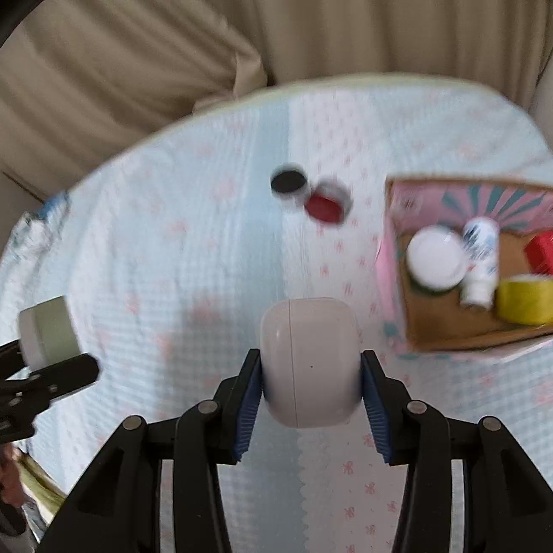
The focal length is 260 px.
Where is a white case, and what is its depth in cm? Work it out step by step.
Position in the image: (311, 362)
Edges: (262, 367), (359, 358)
Apparent size = √((359 - 262)² + (367 - 358)²) = 97 px
Real size ≈ 4.0 cm
Distance from the camera = focal length · real size / apparent size = 260 · 4.0 / 97 = 10.7 cm
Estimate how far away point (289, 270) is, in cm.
33.7
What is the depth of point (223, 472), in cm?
27.0
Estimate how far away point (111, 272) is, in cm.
41.9
